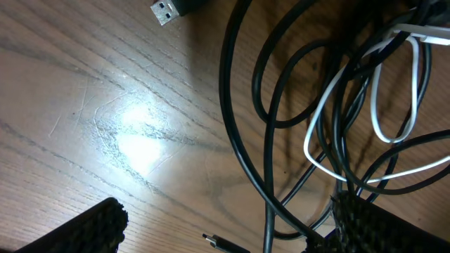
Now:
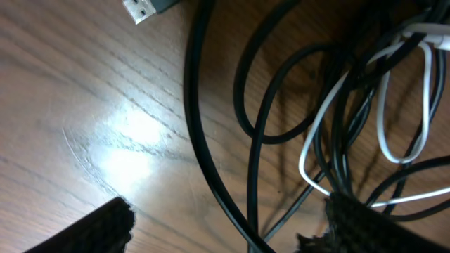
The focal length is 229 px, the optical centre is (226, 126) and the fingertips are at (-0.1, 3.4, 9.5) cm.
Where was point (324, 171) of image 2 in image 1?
[325, 152]
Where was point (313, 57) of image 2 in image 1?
[316, 52]
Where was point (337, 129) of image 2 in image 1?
[337, 115]
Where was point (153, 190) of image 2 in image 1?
[173, 173]
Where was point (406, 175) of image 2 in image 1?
[395, 153]
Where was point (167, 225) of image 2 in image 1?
[185, 204]
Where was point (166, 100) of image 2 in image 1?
[186, 92]
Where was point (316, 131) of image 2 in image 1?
[318, 117]
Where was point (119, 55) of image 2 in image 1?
[145, 53]
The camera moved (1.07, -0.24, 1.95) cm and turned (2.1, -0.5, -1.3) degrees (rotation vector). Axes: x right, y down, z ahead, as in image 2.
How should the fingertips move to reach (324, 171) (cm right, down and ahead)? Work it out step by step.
Match in image 1: (325, 152)
Lens distortion: small
Without the rotation = (325, 152) rotated by (-2.1, 0.5, 1.3) degrees = (327, 163)
Disparity in y = 163 - 171 = -8 px, too small to triangulate
Depth ≈ 15.7 cm
Right of the camera = (x - centre x) · depth / focal length = (324 - 226) · 15.7 / 229 = 6.7 cm
Down from the camera = (y - centre y) · depth / focal length = (171 - 126) · 15.7 / 229 = 3.1 cm
Offset = (right, down, depth) - fingertips = (6.7, 3.1, 15.7) - (-0.1, 3.4, 9.5) = (6.8, -0.3, 6.2) cm
Between the fingers? no
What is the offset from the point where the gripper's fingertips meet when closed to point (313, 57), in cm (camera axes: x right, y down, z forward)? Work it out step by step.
Match in image 1: (316, 52)
Lens distortion: small
Without the rotation = (316, 52) rotated by (-2.1, 0.5, 1.3) degrees = (319, 63)
Disparity in x = 319 - 313 = 6 px, too small to triangulate
Depth ≈ 13.3 cm
Right of the camera = (x - centre x) · depth / focal length = (313 - 226) · 13.3 / 229 = 5.1 cm
Down from the camera = (y - centre y) · depth / focal length = (57 - 126) · 13.3 / 229 = -4.0 cm
Offset = (right, down, depth) - fingertips = (5.1, -4.0, 13.3) - (-0.1, 3.4, 9.5) = (5.2, -7.4, 3.8) cm
Between the fingers? no
